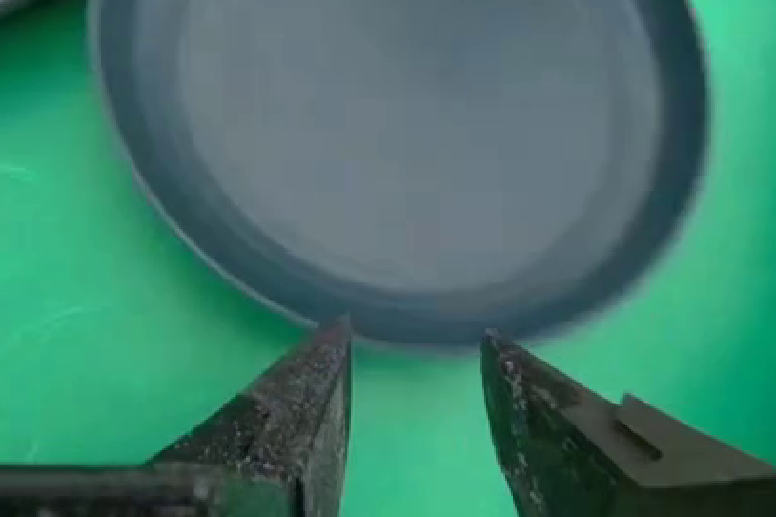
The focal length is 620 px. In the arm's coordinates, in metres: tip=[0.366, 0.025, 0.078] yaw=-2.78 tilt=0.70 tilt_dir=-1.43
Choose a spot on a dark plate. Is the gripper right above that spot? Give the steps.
Dark plate: at (403, 63)
Where the gripper would land: (335, 376)
Offset right in the image ≈ 0.021 m
Offset up in the image ≈ 0.103 m
Image right, in the arm's axes = (cos(yaw), sin(yaw)) = (cos(-2.78), sin(-2.78)) = (-0.935, -0.354)
Image up, in the arm's axes = (-sin(yaw), cos(yaw)) = (0.354, -0.935)
Move = offset right * image right + offset up * image up = 0.021 * (-0.935, -0.354) + 0.103 * (0.354, -0.935) = (0.017, -0.104) m
New position = tip + move = (0.366, 0.025) + (0.017, -0.104) = (0.383, -0.079) m
Distance to move = sqrt(0.017^2 + (-0.104)^2) = 0.105 m
Lined up (within 0.02 m)? 0.105 >= 0.02, so no
